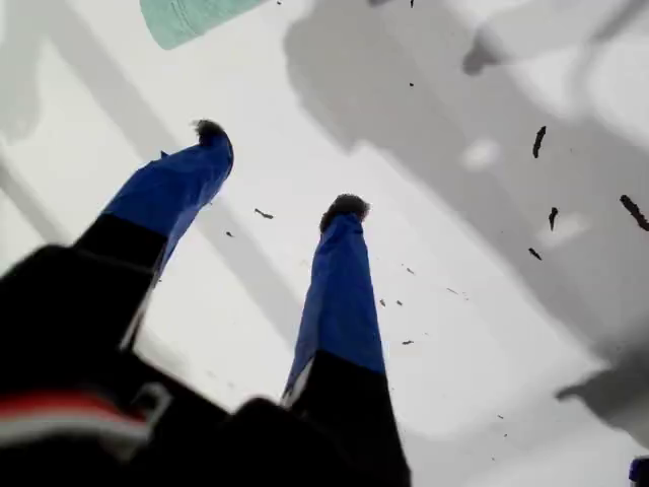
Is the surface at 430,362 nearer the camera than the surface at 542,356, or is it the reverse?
the surface at 542,356

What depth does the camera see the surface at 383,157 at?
19.4 centimetres

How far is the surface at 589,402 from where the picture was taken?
21.0 centimetres

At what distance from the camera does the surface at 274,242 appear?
25.1 centimetres

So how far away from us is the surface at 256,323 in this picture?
29.2 centimetres

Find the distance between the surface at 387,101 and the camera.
17.9 centimetres

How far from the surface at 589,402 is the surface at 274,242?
15.7 centimetres

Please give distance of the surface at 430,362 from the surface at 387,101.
12.9 centimetres

